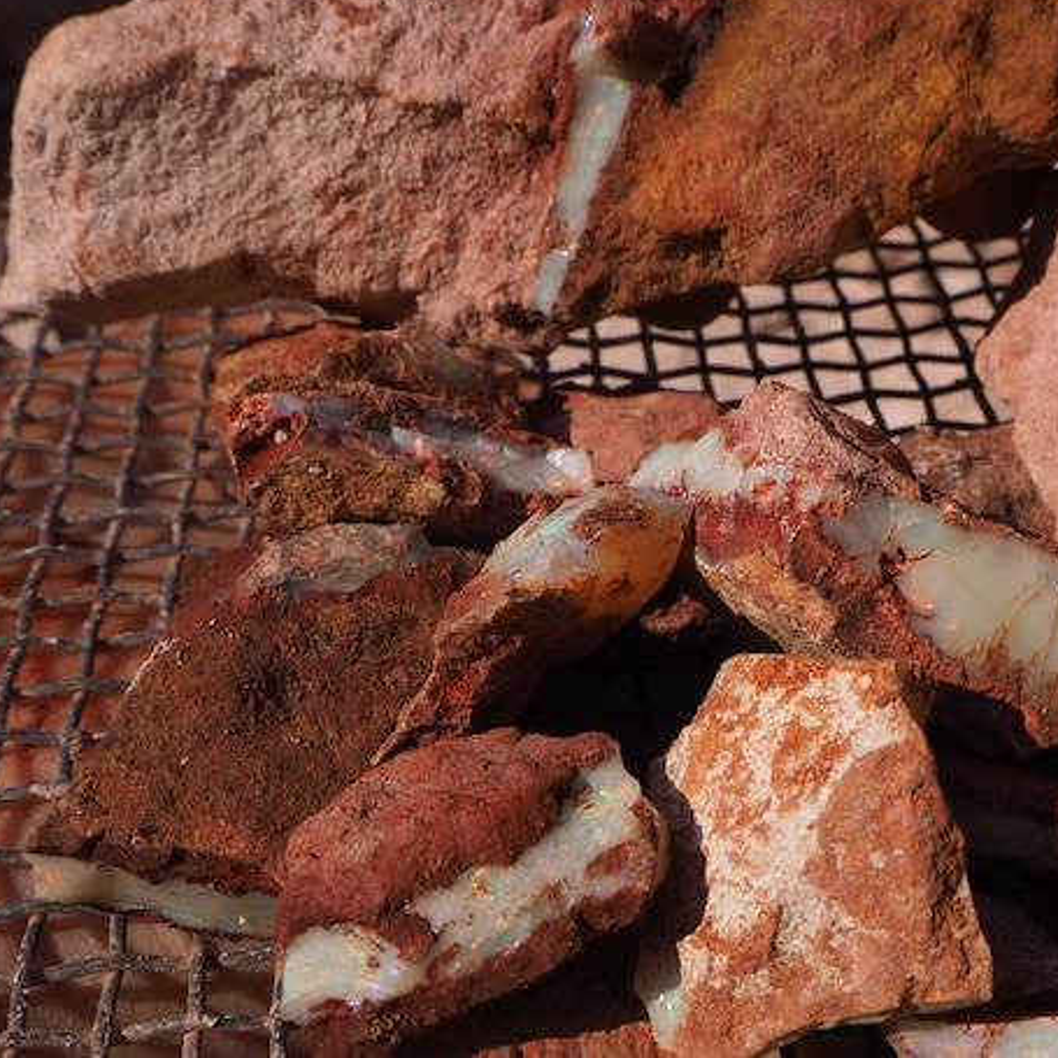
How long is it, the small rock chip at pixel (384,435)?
50 mm
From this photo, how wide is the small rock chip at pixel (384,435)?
25 mm
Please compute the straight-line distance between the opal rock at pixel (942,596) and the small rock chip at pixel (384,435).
76 mm
